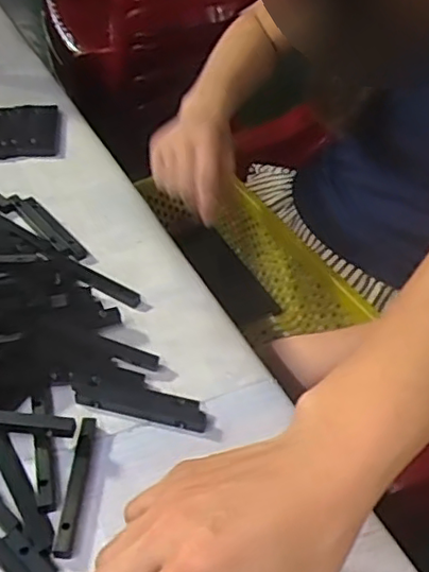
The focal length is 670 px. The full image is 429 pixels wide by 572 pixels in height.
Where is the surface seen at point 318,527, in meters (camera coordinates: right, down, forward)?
(0.040, 0.093, 0.258)

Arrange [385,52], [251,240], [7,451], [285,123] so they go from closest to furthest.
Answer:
[7,451]
[385,52]
[251,240]
[285,123]

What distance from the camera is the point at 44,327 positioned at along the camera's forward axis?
393 mm

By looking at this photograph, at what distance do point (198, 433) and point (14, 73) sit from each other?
1.495 ft

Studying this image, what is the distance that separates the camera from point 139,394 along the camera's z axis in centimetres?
38.3

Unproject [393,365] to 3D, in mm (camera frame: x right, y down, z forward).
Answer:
(72, 32, 269)

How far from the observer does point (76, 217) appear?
50.2 cm

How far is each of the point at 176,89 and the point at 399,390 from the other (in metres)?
0.906

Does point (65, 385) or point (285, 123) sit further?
point (285, 123)

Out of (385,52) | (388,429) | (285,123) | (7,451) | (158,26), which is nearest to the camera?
(388,429)

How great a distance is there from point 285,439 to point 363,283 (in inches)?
14.49

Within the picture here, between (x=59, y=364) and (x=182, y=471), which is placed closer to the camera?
(x=182, y=471)

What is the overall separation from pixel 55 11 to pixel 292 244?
74.0 centimetres

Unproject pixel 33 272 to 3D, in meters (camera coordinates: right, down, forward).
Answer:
(-0.115, -0.009, 0.421)

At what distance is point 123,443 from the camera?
0.367 metres

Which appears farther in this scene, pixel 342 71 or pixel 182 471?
pixel 342 71

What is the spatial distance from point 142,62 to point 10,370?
80.7 cm

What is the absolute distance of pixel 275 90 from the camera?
80.0 centimetres

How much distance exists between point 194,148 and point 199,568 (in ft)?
1.259

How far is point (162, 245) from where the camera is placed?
0.484 m

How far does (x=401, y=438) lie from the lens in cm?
26.7

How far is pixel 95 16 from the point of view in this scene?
1101 mm

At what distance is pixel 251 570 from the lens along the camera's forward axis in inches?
9.74
